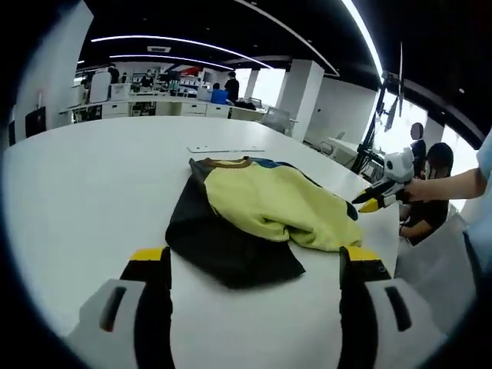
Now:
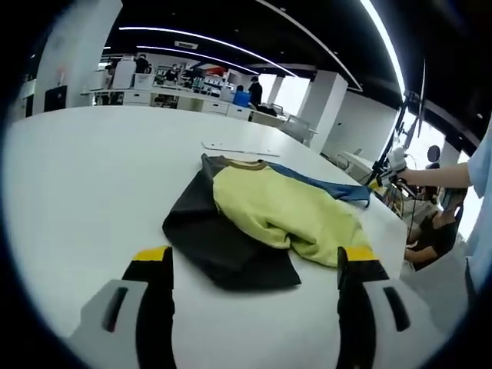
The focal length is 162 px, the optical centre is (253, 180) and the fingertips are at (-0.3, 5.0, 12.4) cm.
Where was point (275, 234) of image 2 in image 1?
[273, 229]
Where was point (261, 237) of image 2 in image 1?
[260, 233]
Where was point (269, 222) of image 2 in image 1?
[265, 217]
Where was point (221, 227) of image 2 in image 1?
[220, 229]
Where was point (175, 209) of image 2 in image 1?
[174, 219]
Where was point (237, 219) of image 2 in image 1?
[235, 219]
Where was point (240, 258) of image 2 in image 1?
[242, 257]
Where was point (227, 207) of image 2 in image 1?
[223, 208]
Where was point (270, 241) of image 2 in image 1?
[270, 236]
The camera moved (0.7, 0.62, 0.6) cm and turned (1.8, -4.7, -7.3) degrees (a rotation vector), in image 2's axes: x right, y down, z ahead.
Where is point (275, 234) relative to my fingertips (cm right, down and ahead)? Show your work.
In image 1: (273, 229)
Lens distortion: small
Corrected for the turn = (273, 229) rotated by (-1.8, 4.7, 7.3) degrees = (280, 238)
Disparity in x = 280 - 275 = 5 px, too small to triangulate
Depth ≈ 20.5 cm
Right of the camera ≈ 2.9 cm
Down from the camera ≈ 7.2 cm
From the fingertips = (right, down, depth) - fingertips = (2.9, 7.2, 20.5) - (-0.3, 5.0, 12.4) = (3.2, 2.2, 8.1) cm
Would the fingertips close on that exact spot? no
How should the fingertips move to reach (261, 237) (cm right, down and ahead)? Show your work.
In image 1: (260, 233)
Lens distortion: small
Corrected for the turn = (260, 233) rotated by (-1.8, 4.7, 7.3) degrees = (266, 240)
Disparity in x = 266 - 261 = 5 px, too small to triangulate
Depth ≈ 19.8 cm
Right of the camera ≈ 1.1 cm
Down from the camera ≈ 7.3 cm
From the fingertips = (right, down, depth) - fingertips = (1.1, 7.3, 19.8) - (-0.3, 5.0, 12.4) = (1.4, 2.3, 7.4) cm
Would the fingertips close on that exact spot? no
